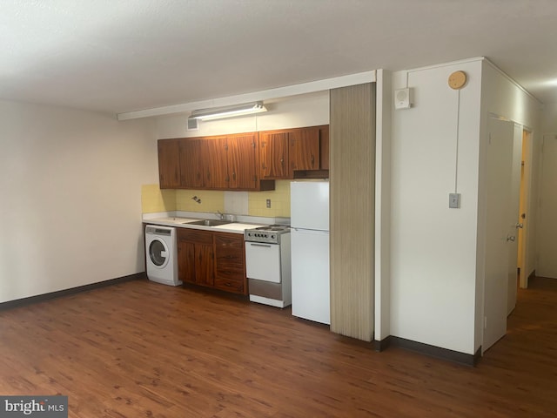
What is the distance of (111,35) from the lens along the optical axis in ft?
8.18

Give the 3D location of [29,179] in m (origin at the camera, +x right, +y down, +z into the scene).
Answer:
(-3.05, -0.36, 4.95)

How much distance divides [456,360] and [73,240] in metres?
4.76

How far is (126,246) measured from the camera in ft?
19.7

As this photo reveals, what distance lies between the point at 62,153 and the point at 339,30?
4243mm

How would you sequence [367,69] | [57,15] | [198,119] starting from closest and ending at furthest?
[57,15]
[367,69]
[198,119]

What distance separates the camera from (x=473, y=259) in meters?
3.21

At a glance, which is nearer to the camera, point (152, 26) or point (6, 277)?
point (152, 26)

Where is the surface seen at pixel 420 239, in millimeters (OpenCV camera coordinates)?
(1217, 257, 3459)

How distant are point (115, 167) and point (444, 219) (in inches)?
178

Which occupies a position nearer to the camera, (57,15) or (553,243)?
(57,15)

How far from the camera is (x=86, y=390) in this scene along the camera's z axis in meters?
2.98

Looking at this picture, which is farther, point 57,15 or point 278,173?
point 278,173

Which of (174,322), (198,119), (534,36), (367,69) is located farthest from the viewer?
(198,119)

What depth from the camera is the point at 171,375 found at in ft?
10.5

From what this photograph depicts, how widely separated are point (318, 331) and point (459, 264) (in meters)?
1.53

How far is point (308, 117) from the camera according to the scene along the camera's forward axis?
15.4 feet

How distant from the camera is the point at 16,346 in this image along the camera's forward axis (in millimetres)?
3766

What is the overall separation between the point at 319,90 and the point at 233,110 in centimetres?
130

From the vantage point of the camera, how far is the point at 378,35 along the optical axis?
8.42ft

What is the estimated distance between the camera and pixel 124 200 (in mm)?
5945

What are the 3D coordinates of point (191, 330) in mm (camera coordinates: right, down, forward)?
(-882, 1237, 4121)

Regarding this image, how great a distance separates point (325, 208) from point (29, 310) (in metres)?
3.69
